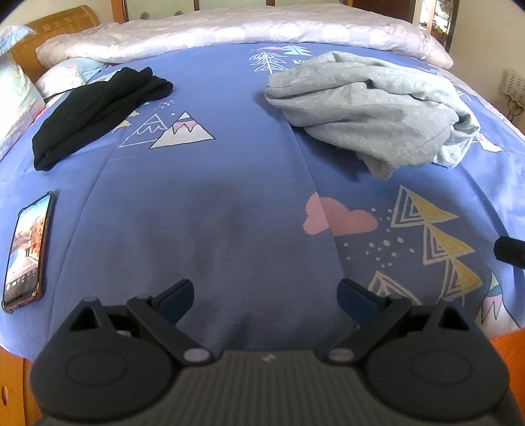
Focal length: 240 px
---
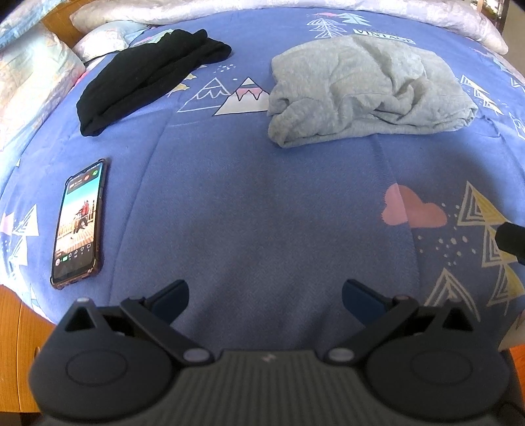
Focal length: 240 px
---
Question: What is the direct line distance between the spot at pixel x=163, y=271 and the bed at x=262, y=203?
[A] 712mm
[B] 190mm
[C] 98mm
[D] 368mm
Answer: [C]

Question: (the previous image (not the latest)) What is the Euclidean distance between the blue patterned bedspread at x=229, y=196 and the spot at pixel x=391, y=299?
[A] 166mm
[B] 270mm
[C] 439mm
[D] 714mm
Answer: [A]

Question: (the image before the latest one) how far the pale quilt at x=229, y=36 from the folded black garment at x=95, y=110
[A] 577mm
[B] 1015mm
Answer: [A]

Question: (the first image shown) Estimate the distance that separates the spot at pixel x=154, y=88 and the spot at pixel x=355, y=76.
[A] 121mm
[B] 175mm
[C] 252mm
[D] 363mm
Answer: [D]

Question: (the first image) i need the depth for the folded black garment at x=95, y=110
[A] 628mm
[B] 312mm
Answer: [B]

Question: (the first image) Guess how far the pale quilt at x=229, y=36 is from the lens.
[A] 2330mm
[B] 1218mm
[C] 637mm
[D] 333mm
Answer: [C]

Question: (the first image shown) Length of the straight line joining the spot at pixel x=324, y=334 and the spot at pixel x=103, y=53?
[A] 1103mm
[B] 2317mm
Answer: [A]

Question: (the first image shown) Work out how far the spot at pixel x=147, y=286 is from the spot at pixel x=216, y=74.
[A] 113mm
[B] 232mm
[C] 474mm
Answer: [C]

